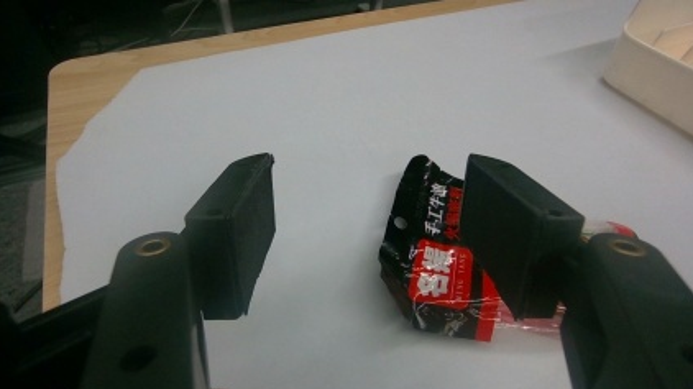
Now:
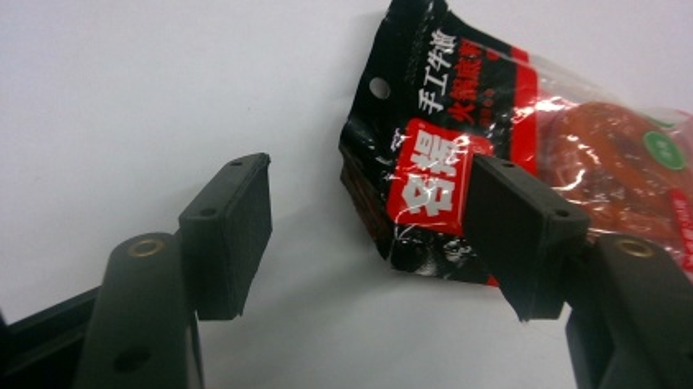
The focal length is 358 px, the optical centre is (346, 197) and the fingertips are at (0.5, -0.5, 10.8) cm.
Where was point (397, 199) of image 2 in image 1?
[414, 287]
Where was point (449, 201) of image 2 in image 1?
[445, 287]
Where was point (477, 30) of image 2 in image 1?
[460, 180]
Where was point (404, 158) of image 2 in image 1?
[417, 263]
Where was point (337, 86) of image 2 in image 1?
[375, 221]
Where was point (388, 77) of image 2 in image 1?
[405, 216]
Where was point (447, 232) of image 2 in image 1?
[446, 305]
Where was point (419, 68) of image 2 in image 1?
[424, 208]
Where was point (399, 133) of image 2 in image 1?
[414, 248]
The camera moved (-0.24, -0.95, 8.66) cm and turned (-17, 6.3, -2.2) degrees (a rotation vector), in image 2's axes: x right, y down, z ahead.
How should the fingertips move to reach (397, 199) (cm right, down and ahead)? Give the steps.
Same point in image 1: (414, 287)
Lens distortion: small
With the camera's turn undone = (414, 287) rotated by (17, -6.3, 2.2) degrees = (371, 180)
Disparity in x = 371 - 397 = -26 px
Pixels from centre = 371 - 346 = 25 px
Depth = (focal length × move right - pixels from centre × move ahead) / disparity = (358 × (-0.24) - 25 × 8.66) / (-26) = (-85.92 - 216.5) / (-26) = -302.42 / (-26) = 11.6 cm
Right of the camera = (x - centre x) × depth / focal length = (397 - 346) × 11.6 / 358 = 1.7 cm
Down from the camera = (y - centre y) × depth / focal length = (199 - 197) × 11.6 / 358 = 0.1 cm
Offset = (right, down, depth) - fingertips = (1.7, 0.1, 11.6) - (0.5, -0.5, 10.8) = (1.2, 0.6, 0.8) cm
Between the fingers? maybe
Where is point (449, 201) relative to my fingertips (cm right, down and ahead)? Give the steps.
Same point in image 1: (445, 287)
Lens distortion: small
With the camera's turn undone = (445, 287) rotated by (17, -6.3, 2.2) degrees = (400, 181)
Disparity in x = 400 - 449 = -49 px
Pixels from centre = 400 - 346 = 54 px
Depth = (focal length × move right - pixels from centre × move ahead) / disparity = (358 × (-0.24) - 54 × 8.66) / (-49) = (-85.92 - 467.64) / (-49) = -553.56 / (-49) = 11.3 cm
Right of the camera = (x - centre x) × depth / focal length = (449 - 346) × 11.3 / 358 = 3.3 cm
Down from the camera = (y - centre y) × depth / focal length = (201 - 197) × 11.3 / 358 = 0.1 cm
Offset = (right, down, depth) - fingertips = (3.3, 0.1, 11.3) - (0.5, -0.5, 10.8) = (2.8, 0.6, 0.5) cm
Between the fingers? maybe
